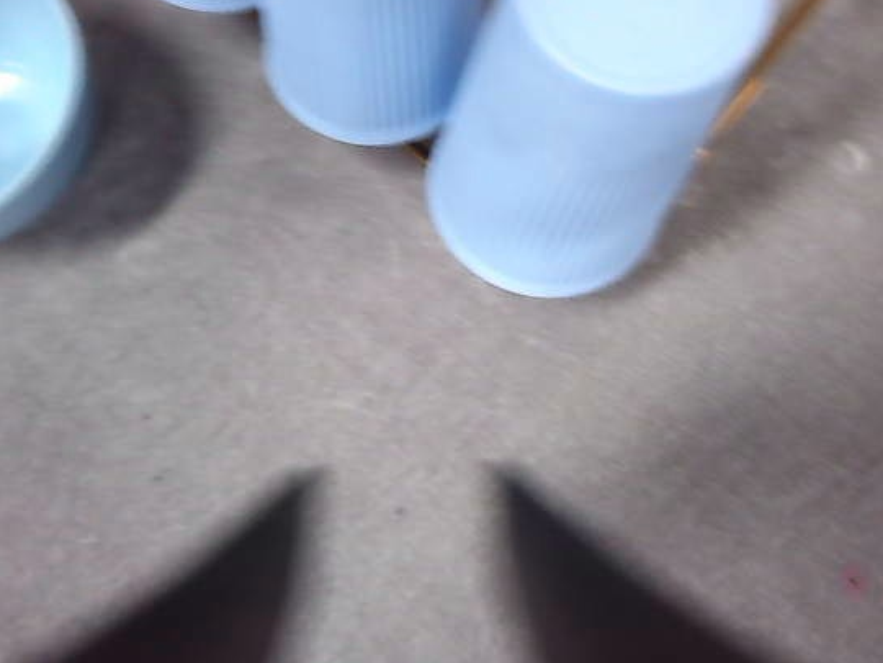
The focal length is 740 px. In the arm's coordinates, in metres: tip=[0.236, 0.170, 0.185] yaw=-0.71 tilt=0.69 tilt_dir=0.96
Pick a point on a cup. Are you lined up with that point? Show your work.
Cup: at (623, 31)
Spot straight below the gripper: (432, 526)
Offset right in the picture ≈ 0.044 m
Offset up in the picture ≈ 0.097 m
Picture right, in the arm's axes = (cos(yaw), sin(yaw)) = (cos(-0.71), sin(-0.71)) = (0.758, -0.652)
Picture up, in the arm's axes = (-sin(yaw), cos(yaw)) = (0.652, 0.758)
Move = offset right · picture right + offset up · picture up = 0.044 · (0.758, -0.652) + 0.097 · (0.652, 0.758) = (0.097, 0.045) m
New position = tip + move = (0.236, 0.170) + (0.097, 0.045) = (0.333, 0.215) m
Distance to move = √(0.097² + 0.045²) = 0.107 m
Lined up (within 0.02 m)? 0.107 ≥ 0.02, so no
